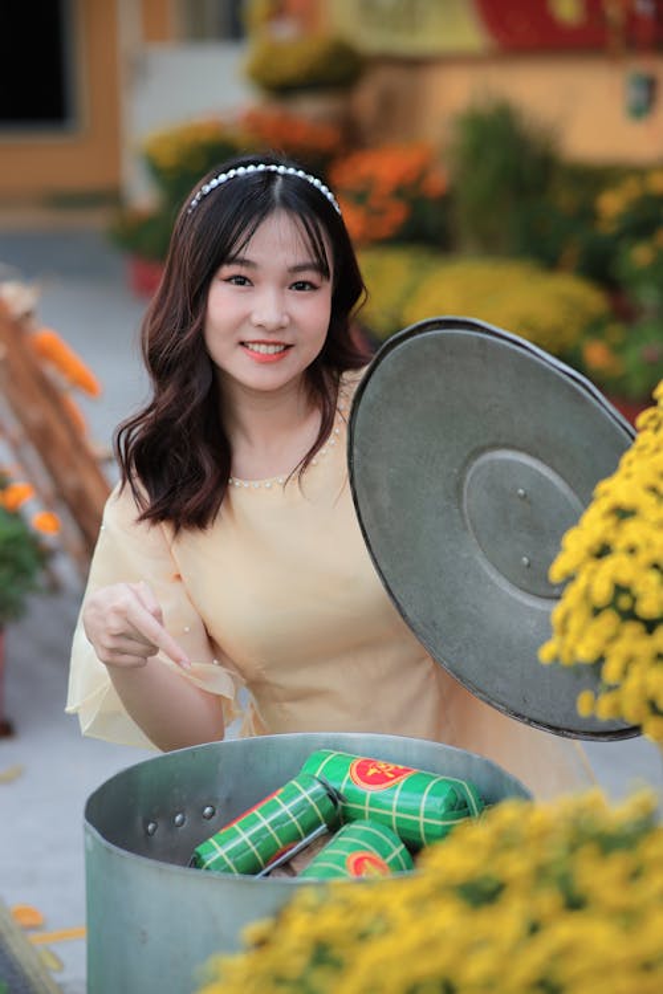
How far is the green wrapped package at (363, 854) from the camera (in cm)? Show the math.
Opposite edges: (298, 874), (413, 865)
Actual span: about 12.8 cm
Span in the image = sqrt((413 - 298)^2 + (874 - 865)^2) = 115 px
Focal length: about 1620 px
Depth = focal length * actual span / span in the image = 1620 * 12.8 / 115 = 180.3 cm
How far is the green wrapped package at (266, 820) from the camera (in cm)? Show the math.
Opposite edges: (208, 871), (329, 786)
Actual span: about 17.0 cm
Span in the image = sqrt((329 - 208)^2 + (871 - 786)^2) = 148 px
Depth = focal length * actual span / span in the image = 1620 * 17.0 / 148 = 186.1 cm
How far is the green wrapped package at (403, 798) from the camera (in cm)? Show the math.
Opposite edges: (301, 769), (479, 814)
Actual span: about 21.3 cm
Span in the image = sqrt((479 - 301)^2 + (814 - 769)^2) = 184 px
Depth = focal length * actual span / span in the image = 1620 * 21.3 / 184 = 187.5 cm
